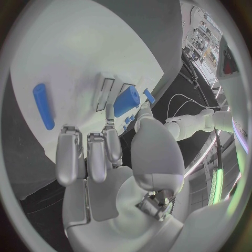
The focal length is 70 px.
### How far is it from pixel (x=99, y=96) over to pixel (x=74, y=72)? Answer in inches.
1.9

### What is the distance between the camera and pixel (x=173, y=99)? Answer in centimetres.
53.4

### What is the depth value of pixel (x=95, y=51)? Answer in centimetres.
6.3

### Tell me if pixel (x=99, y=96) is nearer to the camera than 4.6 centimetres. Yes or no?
no

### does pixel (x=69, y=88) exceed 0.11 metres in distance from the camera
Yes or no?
no

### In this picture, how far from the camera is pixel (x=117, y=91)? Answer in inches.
4.8

